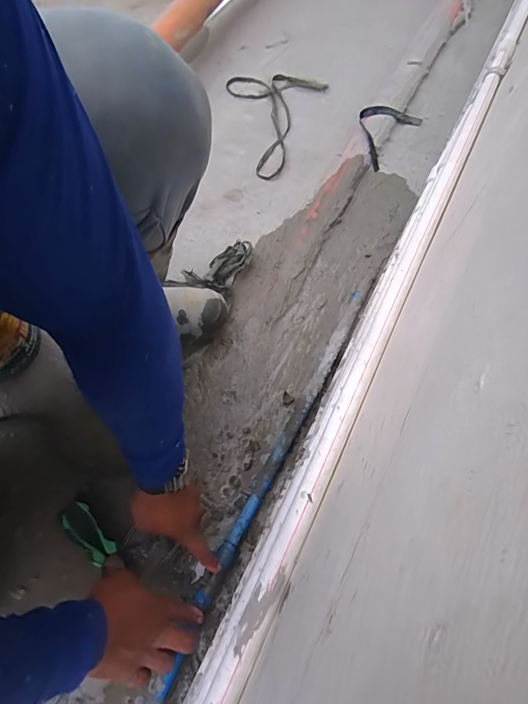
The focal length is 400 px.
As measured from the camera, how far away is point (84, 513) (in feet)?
1.97

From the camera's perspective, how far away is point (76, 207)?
23.3 centimetres

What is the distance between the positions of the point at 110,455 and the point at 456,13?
1455 mm

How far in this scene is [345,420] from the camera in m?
0.43

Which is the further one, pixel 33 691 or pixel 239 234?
pixel 239 234

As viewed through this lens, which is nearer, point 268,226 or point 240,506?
point 240,506

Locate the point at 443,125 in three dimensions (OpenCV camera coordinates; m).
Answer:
(0.452, -0.572, 1.026)

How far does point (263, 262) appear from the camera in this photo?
2.726ft

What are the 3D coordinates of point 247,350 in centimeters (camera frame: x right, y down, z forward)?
(-3.1, -0.4, 74.3)

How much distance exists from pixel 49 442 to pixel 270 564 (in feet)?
1.51

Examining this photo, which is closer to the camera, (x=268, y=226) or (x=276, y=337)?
(x=276, y=337)

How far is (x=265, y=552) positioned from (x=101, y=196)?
0.35 meters

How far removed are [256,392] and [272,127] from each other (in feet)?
2.17

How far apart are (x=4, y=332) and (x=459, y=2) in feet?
4.67

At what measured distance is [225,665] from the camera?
33.6 cm

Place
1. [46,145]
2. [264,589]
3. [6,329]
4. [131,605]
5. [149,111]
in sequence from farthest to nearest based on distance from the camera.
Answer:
1. [6,329]
2. [131,605]
3. [264,589]
4. [149,111]
5. [46,145]

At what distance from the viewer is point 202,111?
0.36 m

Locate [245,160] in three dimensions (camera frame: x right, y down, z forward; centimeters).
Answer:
(-4.5, -44.9, 93.1)

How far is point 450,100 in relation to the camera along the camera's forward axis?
1.05m

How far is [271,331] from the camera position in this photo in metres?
0.76

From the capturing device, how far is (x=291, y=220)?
0.88 meters

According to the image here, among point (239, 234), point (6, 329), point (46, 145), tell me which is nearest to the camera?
point (46, 145)

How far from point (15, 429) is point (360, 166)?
35.32 inches
